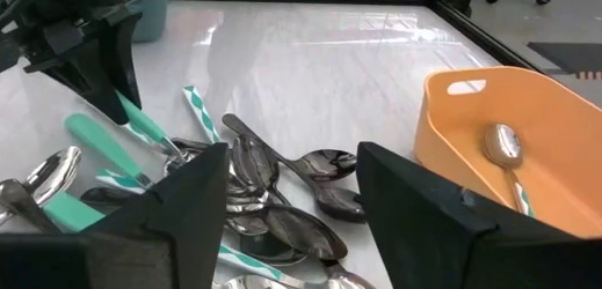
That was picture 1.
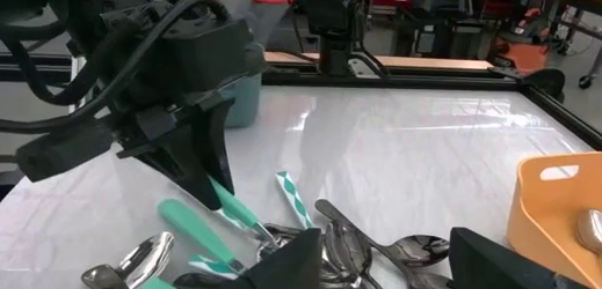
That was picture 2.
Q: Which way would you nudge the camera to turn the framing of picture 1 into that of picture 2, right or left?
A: Left.
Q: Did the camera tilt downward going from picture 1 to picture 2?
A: No.
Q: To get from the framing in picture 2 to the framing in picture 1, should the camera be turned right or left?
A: Right.
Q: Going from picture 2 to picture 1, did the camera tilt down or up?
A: Down.
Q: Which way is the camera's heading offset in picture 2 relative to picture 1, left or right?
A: Left.
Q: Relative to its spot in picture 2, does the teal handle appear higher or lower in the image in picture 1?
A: Higher.
